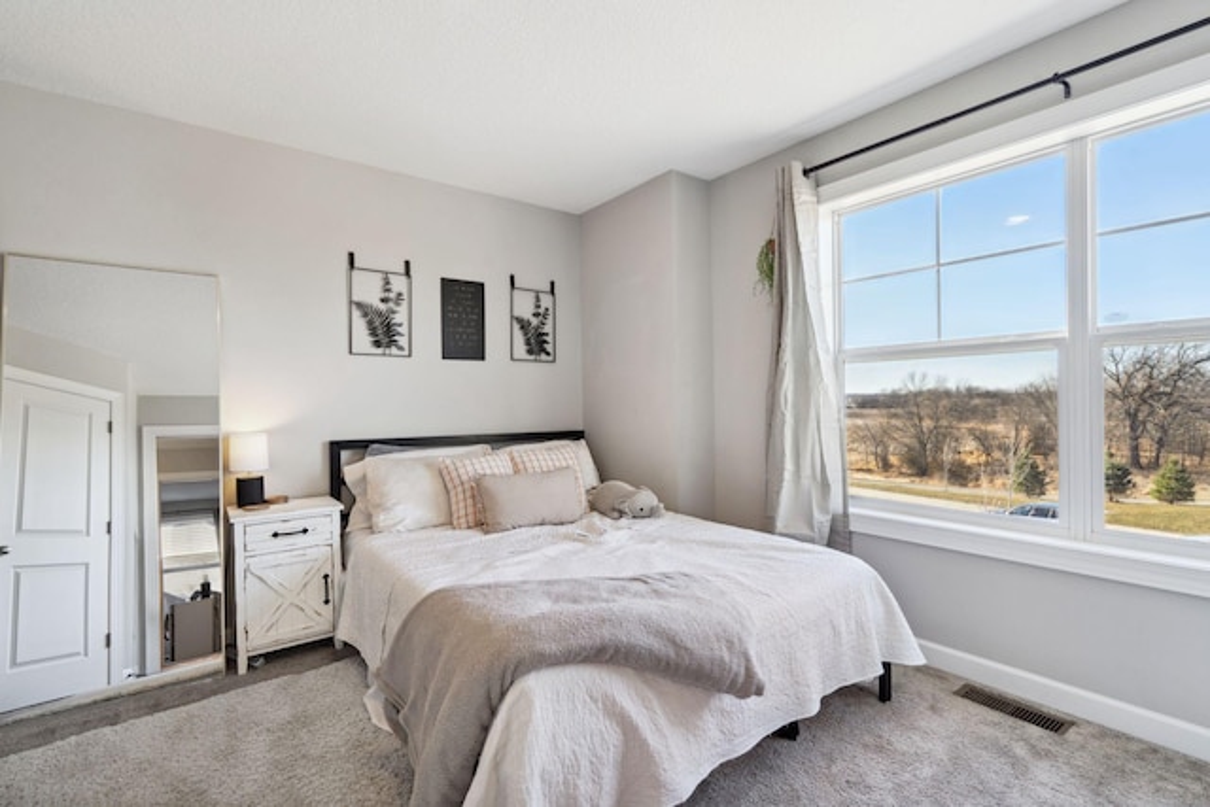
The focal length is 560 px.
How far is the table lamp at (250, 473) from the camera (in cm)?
277.5
